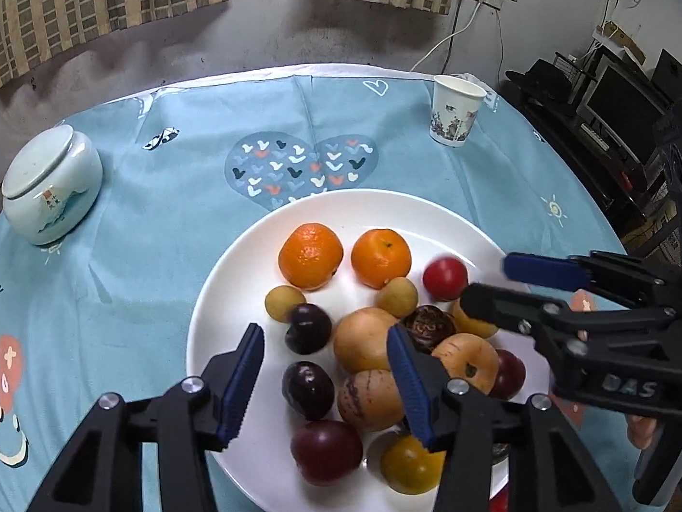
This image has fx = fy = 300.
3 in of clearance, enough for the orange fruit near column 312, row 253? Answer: yes
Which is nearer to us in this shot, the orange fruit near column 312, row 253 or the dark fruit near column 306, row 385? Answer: the dark fruit
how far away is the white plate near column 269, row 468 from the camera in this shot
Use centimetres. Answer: about 13.8 cm
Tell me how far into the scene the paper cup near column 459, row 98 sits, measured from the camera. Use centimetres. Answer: about 29.1 cm
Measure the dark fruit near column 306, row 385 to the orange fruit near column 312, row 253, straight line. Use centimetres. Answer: about 8.2 cm
